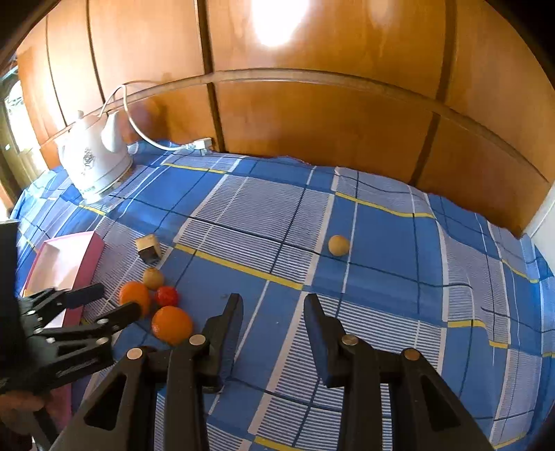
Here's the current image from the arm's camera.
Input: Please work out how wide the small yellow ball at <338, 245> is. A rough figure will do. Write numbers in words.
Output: twenty-six millimetres
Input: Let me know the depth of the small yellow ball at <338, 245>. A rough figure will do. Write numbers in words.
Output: two hundred twenty-eight millimetres
